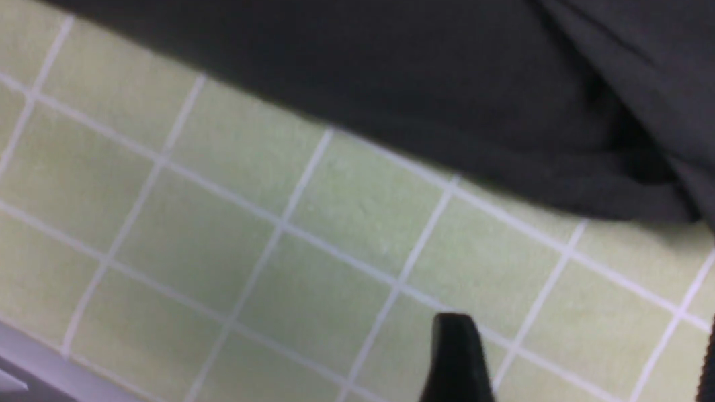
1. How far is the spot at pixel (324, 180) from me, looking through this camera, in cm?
about 22.9 centimeters
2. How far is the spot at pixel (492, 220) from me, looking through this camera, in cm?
about 23.0 centimeters
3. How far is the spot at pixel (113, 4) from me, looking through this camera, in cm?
about 22.1 centimeters
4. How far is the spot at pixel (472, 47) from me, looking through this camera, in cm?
about 22.2 centimeters
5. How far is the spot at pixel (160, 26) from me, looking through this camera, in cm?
about 22.3 centimeters
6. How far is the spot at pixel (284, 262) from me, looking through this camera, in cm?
about 23.2 centimeters
